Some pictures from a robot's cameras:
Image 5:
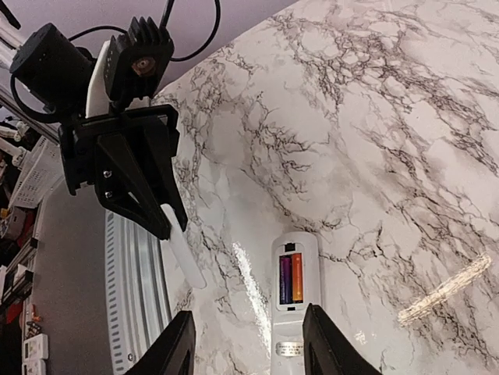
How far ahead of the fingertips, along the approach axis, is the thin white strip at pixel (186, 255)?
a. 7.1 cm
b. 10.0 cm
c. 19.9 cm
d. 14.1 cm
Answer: a. 7.1 cm
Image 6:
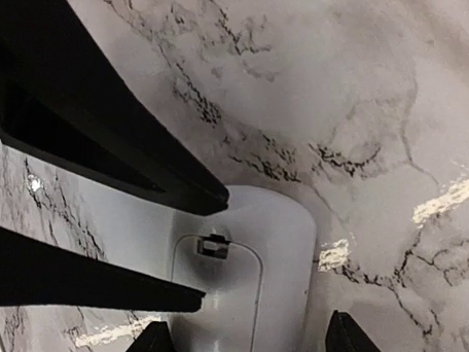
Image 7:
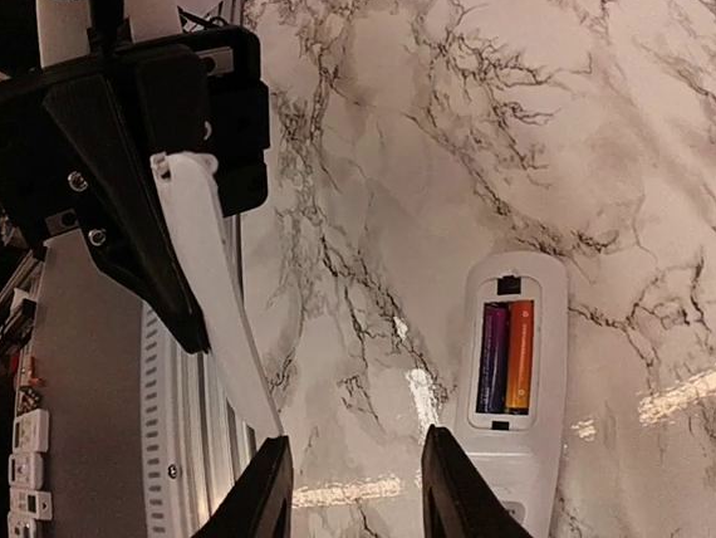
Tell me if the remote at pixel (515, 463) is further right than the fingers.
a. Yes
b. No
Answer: a. Yes
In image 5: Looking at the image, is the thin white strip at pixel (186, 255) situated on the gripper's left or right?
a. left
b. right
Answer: a. left
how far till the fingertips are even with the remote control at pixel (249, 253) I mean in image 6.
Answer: 0.8 cm
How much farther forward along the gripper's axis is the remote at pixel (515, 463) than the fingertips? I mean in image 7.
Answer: 2.3 cm
